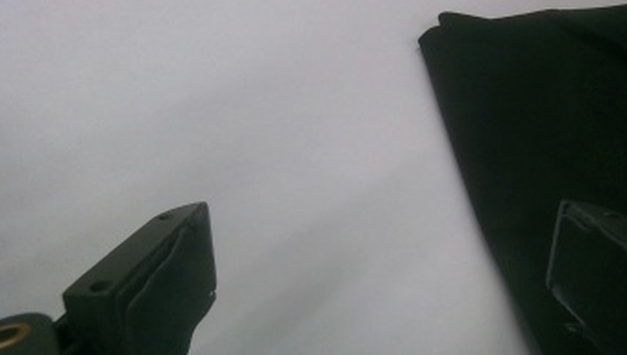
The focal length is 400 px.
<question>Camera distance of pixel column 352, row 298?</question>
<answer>15.4 cm</answer>
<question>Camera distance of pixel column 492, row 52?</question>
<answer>22.4 cm</answer>
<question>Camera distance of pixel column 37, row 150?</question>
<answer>17.4 cm</answer>
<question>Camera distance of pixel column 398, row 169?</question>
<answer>18.5 cm</answer>
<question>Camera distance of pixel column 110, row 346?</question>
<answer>6.3 cm</answer>
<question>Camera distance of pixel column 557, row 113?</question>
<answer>20.4 cm</answer>
